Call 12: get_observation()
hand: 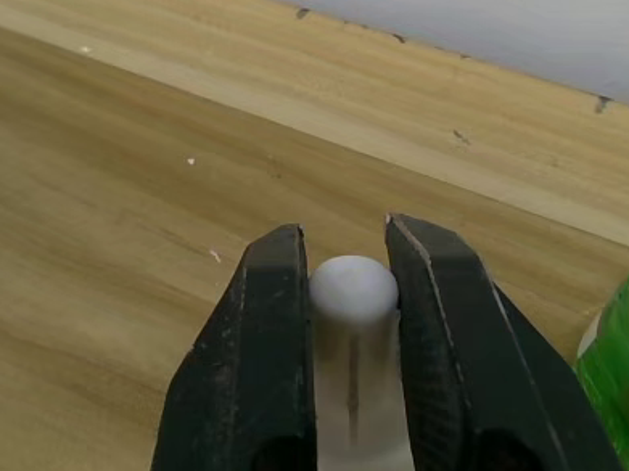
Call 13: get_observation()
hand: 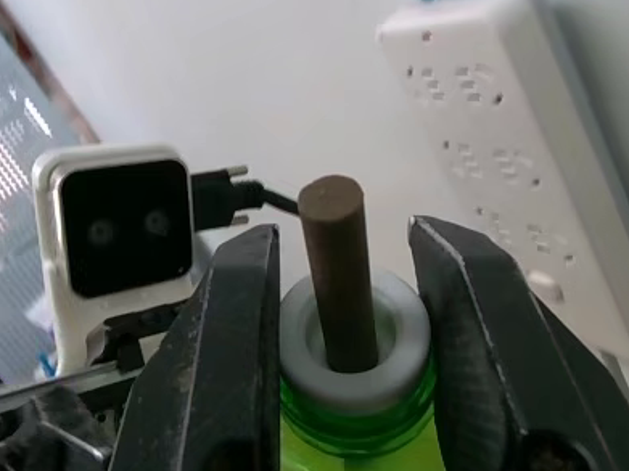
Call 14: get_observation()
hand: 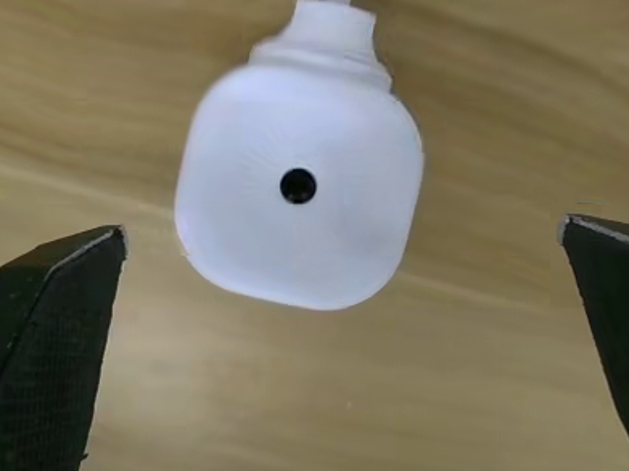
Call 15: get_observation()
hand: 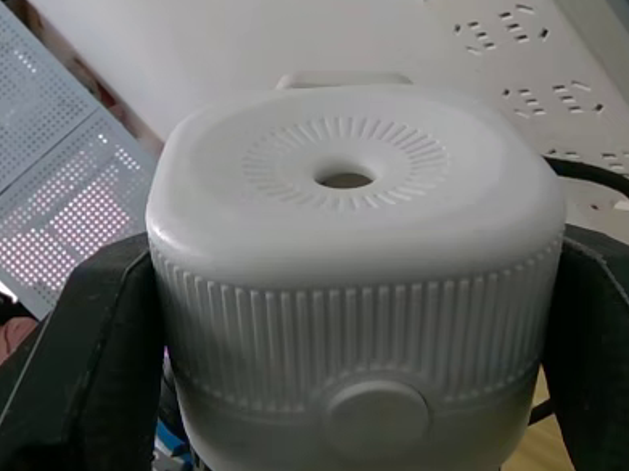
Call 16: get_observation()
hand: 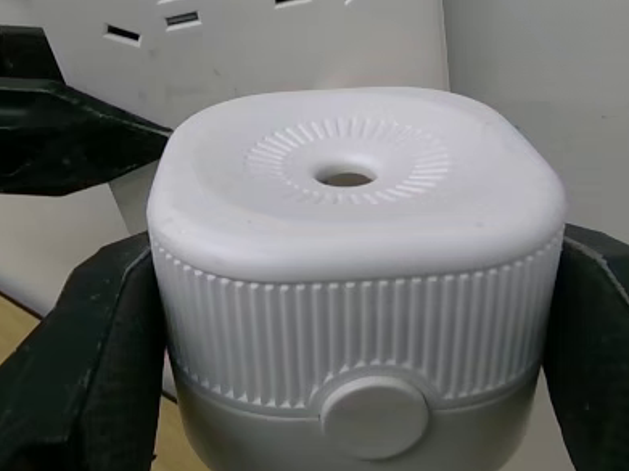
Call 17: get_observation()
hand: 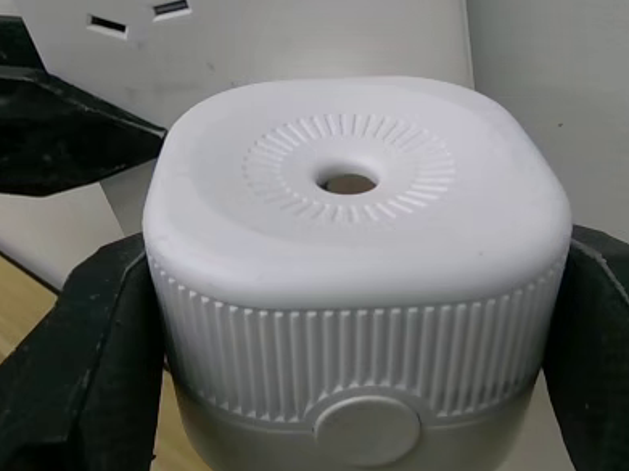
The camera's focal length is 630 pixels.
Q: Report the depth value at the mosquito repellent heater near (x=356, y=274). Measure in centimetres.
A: approximately 6.9 cm
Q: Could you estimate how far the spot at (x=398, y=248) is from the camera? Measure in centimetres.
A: approximately 7.2 cm
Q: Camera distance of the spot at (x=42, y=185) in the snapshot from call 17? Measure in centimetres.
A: approximately 13.3 cm
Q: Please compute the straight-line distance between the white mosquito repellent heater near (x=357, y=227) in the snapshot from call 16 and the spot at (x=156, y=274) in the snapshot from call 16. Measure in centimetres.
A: approximately 2.9 cm
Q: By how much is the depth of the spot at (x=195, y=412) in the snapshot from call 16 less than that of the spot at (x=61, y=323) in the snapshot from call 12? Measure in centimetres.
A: 6.3 cm
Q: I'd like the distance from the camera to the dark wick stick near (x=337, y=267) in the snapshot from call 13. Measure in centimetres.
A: approximately 7.8 cm
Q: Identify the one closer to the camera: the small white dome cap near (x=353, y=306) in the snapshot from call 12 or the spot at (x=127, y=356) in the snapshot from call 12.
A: the small white dome cap near (x=353, y=306) in the snapshot from call 12
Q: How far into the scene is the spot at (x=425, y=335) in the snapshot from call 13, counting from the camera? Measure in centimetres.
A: approximately 8.5 cm
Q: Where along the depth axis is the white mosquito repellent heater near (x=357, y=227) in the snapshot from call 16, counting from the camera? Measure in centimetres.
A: approximately 7.2 cm
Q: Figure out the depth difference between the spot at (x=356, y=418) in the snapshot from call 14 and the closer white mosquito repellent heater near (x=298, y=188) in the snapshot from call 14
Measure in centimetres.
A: approximately 6.0 cm
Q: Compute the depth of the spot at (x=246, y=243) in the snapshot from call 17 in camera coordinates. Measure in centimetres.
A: approximately 7.2 cm
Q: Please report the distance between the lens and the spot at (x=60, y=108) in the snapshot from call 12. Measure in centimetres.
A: approximately 19.3 cm
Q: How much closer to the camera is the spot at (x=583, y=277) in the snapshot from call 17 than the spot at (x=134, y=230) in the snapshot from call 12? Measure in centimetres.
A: 8.6 cm
